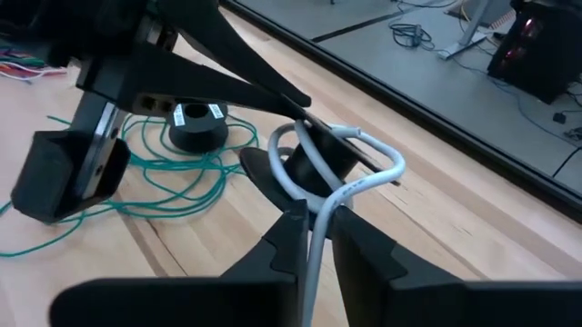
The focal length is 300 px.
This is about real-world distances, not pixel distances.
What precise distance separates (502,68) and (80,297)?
8.519ft

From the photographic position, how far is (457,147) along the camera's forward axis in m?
0.376

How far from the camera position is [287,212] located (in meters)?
0.094

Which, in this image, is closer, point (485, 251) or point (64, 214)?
point (64, 214)

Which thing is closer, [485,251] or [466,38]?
[485,251]

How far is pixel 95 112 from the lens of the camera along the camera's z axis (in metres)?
0.132

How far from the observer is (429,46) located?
233.1 cm

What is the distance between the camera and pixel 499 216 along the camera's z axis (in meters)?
0.311

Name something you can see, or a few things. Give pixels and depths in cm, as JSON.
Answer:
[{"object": "black spool", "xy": [301, 170], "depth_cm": 13.0}]

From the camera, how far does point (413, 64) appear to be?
212.8 centimetres

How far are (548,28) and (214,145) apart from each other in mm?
2328

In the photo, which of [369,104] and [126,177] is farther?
[369,104]

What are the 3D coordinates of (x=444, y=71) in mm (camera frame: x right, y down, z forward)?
(1083, -672, 2092)

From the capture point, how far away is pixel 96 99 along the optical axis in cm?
13.1

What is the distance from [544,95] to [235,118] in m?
2.340

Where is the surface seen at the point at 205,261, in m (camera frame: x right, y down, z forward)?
(-0.075, 0.083, 0.253)

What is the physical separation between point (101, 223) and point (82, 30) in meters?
0.211

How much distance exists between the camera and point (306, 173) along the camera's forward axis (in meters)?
0.129
